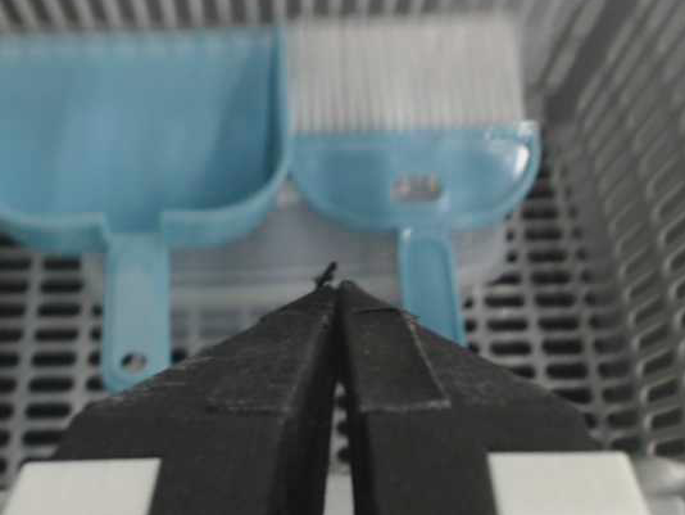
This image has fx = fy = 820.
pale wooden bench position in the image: pale wooden bench not found
brush pixel: <408, 158>
camera range to the surface at <426, 231>: 386 mm
